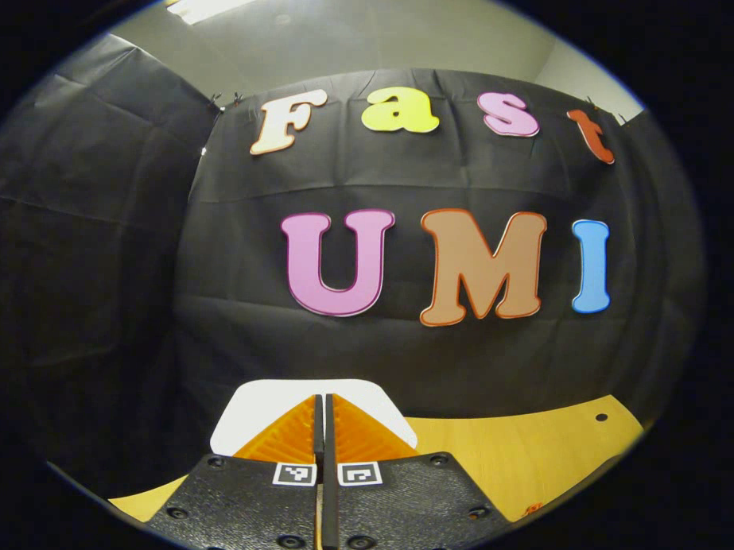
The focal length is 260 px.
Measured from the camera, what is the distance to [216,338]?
0.68 m

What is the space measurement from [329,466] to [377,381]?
0.60m

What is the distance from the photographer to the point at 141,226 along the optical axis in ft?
1.62

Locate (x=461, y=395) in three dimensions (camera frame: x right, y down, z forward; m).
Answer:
(0.270, 0.363, 0.577)

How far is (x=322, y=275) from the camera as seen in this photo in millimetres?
643

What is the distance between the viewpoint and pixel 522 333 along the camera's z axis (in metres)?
0.53

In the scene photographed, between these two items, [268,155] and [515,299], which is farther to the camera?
[268,155]

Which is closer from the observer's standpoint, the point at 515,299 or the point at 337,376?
the point at 515,299

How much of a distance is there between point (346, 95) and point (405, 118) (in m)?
0.25

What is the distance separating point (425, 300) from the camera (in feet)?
1.92

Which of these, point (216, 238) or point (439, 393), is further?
point (216, 238)

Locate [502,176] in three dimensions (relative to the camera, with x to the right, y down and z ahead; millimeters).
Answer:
(357, -281, 533)

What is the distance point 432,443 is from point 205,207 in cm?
104.4

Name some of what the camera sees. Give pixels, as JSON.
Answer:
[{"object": "white bin", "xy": [248, 416]}]

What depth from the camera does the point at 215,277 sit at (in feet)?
2.24

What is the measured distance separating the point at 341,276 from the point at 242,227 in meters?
0.36

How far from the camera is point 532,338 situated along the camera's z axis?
52.5cm

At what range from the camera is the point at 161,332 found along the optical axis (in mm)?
600
